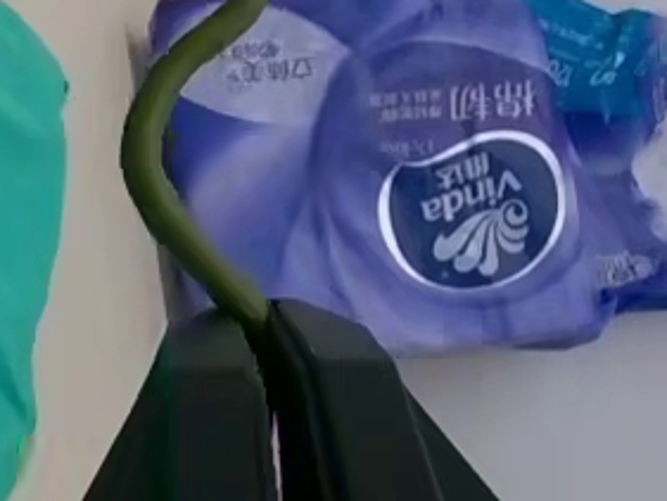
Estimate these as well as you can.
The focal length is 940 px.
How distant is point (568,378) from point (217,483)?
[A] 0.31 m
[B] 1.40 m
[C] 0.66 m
C
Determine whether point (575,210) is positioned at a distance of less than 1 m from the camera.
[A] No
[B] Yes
B
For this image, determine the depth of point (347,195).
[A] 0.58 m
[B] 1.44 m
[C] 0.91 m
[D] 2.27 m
A
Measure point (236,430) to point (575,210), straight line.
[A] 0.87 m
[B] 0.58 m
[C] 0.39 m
B
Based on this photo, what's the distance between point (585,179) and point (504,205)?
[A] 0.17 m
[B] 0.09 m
B
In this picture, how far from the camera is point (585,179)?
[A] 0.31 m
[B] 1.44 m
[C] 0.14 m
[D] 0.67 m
D
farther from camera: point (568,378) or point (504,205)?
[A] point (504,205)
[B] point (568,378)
B
